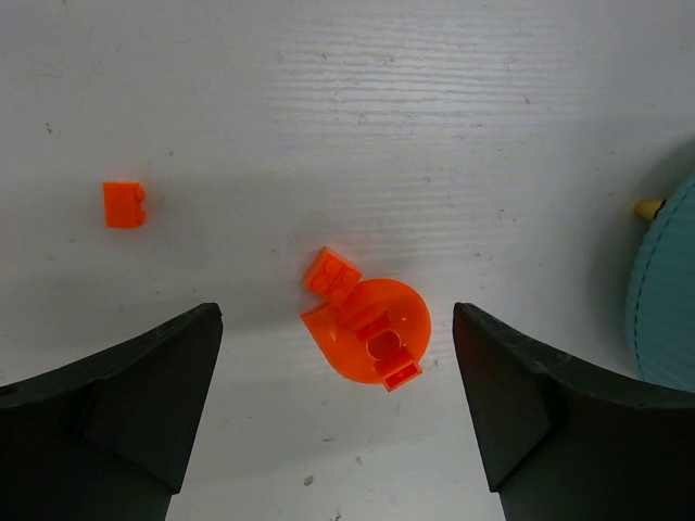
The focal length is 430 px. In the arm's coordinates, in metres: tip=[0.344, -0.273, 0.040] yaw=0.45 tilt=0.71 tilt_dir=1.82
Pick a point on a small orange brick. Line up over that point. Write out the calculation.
Small orange brick: pixel (331, 274)
Going straight down, the gripper lands at: (329, 303)
Gap right in the image ≈ 0.001 m
Gap up in the image ≈ 0.012 m
Image right, in the arm's axes = (cos(yaw), sin(yaw)) = (cos(0.45), sin(0.45)) = (0.900, 0.435)
Image up, in the arm's axes = (-sin(yaw), cos(yaw)) = (-0.435, 0.900)
Move = gap right × image right + gap up × image up = 0.001 × (0.900, 0.435) + 0.012 × (-0.435, 0.900) = (-0.004, 0.011) m
Target = tip + move = (0.344, -0.273) + (-0.004, 0.011) = (0.340, -0.262) m
Length of the move = √((-0.004)² + 0.011²) = 0.012 m
Lined up before the move (within 0.02 m)? 0.012 < 0.02, so yes
